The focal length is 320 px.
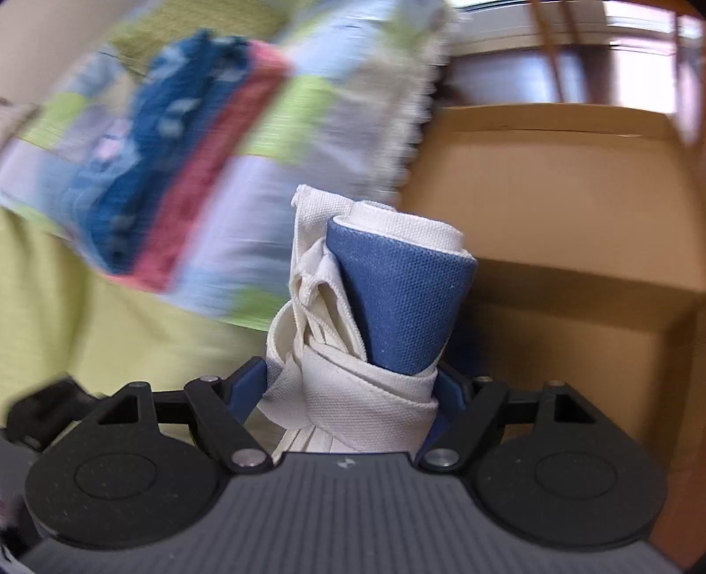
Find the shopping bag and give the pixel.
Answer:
[375,318]

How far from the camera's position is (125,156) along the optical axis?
0.330 meters

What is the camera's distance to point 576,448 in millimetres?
52

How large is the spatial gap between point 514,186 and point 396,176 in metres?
0.147

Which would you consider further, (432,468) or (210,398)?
(210,398)

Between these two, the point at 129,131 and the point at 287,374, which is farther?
the point at 129,131

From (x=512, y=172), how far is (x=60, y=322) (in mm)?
958

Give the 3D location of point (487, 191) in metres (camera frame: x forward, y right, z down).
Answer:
(0.309, 0.159, -0.119)

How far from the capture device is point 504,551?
0.034 m

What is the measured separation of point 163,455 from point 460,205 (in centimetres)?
34.3

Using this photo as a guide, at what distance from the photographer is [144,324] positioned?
1.232 feet

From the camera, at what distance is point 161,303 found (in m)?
0.376

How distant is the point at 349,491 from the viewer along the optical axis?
5.1 cm

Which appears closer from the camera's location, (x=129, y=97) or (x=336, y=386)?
(x=336, y=386)

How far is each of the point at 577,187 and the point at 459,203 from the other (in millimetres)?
133

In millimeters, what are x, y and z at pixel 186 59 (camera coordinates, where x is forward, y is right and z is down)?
(345, -223, -359)

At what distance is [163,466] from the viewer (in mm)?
52

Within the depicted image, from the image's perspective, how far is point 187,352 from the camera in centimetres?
36.0
